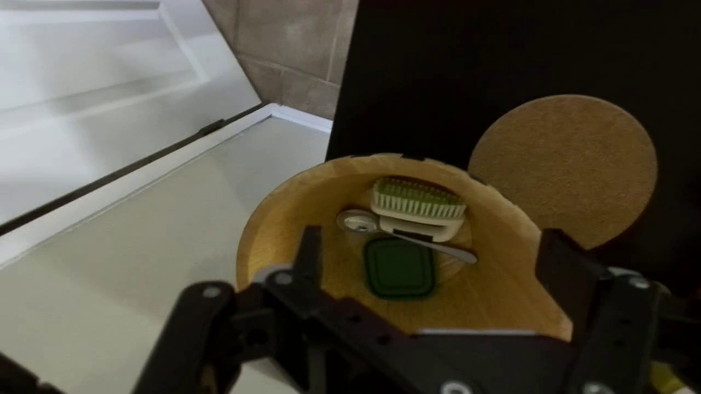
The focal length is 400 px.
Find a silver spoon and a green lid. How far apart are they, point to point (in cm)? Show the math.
Silver spoon: at (356, 220), depth ≈ 48.5 cm
Green lid: at (397, 259), depth ≈ 49.9 cm
Offset in the image plane ≈ 7.0 cm
Depth offset = 49.9 − 48.5 = 1.4 cm
Distance = √(offset in the image plane² + depth offset²) = √(7.0² + 1.4²) = 7.1 cm
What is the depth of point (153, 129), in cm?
90.7
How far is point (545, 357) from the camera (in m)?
0.088
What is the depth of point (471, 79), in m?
0.408
